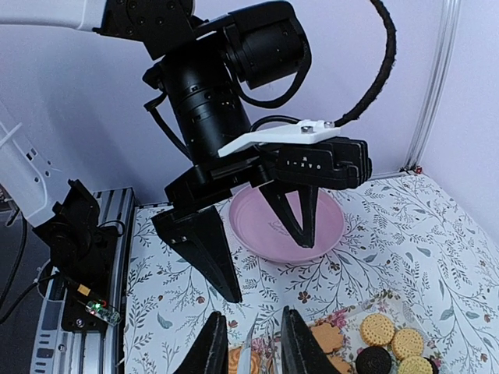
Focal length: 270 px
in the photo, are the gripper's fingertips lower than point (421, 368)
No.
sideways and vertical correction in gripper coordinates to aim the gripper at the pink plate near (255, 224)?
0.9 cm right, then 16.3 cm down.
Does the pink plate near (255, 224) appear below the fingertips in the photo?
No.
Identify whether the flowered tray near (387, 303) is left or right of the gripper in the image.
Right.
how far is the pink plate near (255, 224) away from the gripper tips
35.6 cm.
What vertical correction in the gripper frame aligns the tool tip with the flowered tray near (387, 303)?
20.3 cm down.
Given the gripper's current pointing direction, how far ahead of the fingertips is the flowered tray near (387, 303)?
15.5 cm.
